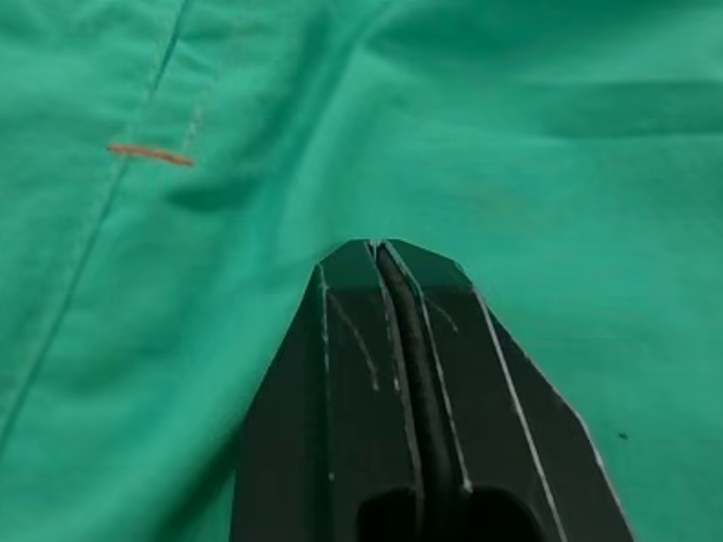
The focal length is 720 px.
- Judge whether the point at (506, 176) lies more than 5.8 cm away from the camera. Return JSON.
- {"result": true}
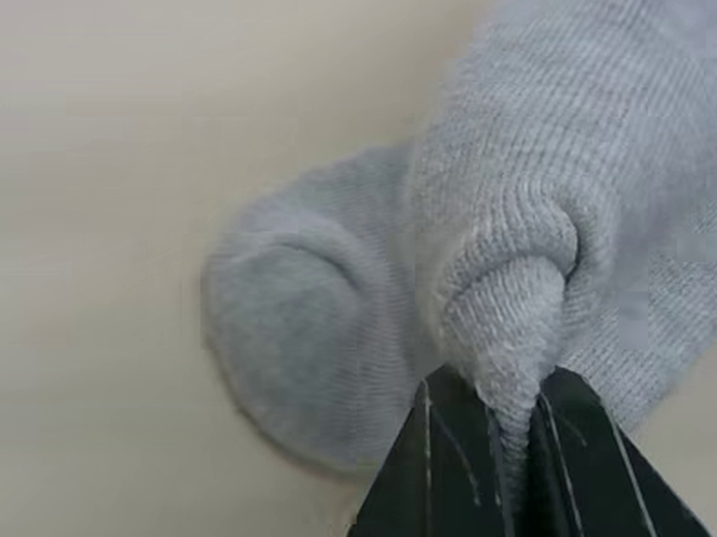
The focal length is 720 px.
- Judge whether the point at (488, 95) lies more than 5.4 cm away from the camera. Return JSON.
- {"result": true}
